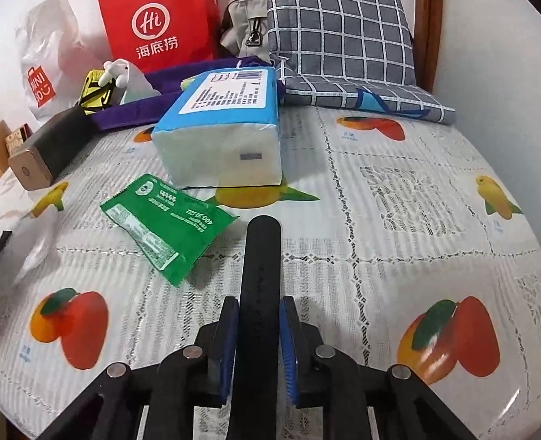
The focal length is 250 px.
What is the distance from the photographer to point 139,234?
0.509 ft

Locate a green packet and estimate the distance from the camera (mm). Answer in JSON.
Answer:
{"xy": [164, 224], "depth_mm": 157}

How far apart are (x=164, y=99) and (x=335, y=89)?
22.0 centimetres

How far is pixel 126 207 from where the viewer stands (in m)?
0.179

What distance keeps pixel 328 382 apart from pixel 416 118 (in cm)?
35.4

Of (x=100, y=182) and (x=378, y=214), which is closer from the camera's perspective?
(x=378, y=214)

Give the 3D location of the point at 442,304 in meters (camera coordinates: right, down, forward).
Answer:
(0.103, 0.047, 0.116)

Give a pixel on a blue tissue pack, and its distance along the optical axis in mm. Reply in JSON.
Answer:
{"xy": [221, 126], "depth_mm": 152}

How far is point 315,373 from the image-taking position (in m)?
0.068

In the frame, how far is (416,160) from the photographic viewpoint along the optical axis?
0.711ft

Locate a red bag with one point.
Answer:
(160, 16)

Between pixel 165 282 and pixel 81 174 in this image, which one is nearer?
pixel 165 282

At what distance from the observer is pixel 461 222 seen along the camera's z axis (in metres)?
0.159

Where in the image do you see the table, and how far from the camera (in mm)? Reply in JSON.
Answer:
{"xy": [376, 216], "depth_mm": 165}

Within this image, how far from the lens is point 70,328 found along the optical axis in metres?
0.111

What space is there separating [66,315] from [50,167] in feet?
0.745

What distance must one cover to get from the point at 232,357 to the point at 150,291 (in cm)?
7.5

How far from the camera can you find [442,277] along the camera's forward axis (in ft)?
0.420

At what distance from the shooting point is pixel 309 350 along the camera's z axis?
3.08 inches

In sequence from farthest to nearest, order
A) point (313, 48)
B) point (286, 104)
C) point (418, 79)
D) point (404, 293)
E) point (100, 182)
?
point (418, 79) → point (313, 48) → point (286, 104) → point (100, 182) → point (404, 293)

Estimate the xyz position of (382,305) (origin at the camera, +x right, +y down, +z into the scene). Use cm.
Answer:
(6.1, 4.5, 12.0)

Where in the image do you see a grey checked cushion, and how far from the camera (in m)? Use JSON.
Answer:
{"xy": [343, 41], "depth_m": 0.339}
